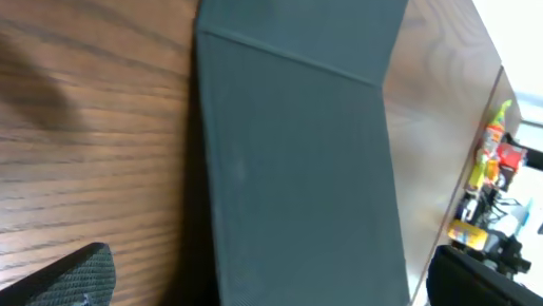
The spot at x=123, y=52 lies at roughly 11.9 cm from the camera.
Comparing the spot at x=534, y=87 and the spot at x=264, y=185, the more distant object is the spot at x=534, y=87.
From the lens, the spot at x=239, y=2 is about 14.7 cm away.
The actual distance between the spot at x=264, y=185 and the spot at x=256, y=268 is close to 3.5 cm.
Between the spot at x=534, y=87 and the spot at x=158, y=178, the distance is 122.0 cm.
